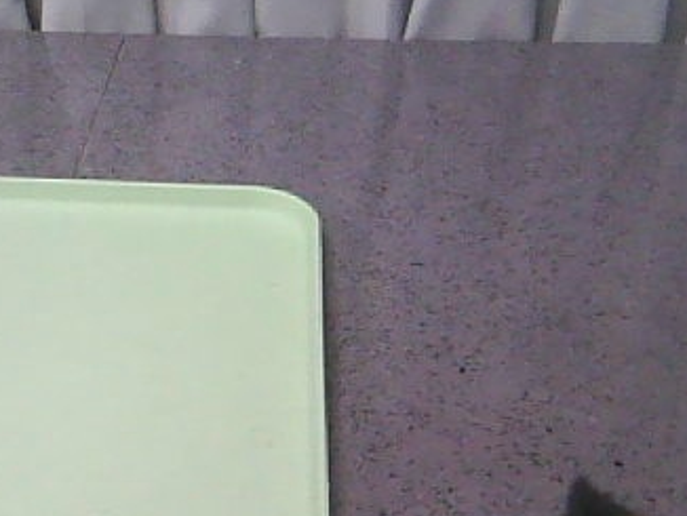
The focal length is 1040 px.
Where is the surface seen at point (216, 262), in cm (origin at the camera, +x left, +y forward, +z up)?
(5.9, 48.0, -0.2)

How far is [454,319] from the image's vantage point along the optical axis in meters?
0.46

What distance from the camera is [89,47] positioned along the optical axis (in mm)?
702

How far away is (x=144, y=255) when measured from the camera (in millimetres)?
478

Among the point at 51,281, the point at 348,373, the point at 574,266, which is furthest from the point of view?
the point at 574,266

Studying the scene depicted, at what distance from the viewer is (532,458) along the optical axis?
39.2 cm

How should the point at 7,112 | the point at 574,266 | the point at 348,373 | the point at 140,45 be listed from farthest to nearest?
the point at 140,45 > the point at 7,112 > the point at 574,266 > the point at 348,373

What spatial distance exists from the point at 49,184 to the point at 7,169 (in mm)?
50

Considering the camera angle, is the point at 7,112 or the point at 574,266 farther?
the point at 7,112

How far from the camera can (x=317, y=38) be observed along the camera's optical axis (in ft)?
2.40

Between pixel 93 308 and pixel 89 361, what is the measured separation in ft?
0.12

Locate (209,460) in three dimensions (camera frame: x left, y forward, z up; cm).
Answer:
(4.8, 37.2, -7.4)

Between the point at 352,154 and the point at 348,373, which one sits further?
the point at 352,154

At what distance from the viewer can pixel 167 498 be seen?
0.35m

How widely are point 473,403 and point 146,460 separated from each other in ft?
0.43

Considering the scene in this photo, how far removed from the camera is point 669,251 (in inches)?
20.52

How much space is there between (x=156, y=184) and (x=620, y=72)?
1.111 feet

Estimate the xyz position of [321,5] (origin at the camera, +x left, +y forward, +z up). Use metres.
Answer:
(0.016, 0.728, 0.174)

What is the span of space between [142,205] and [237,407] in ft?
0.52

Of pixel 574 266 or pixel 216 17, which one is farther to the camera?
pixel 216 17

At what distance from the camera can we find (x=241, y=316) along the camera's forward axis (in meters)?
0.45

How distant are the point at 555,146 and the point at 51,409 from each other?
344 mm

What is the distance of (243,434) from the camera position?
385 millimetres
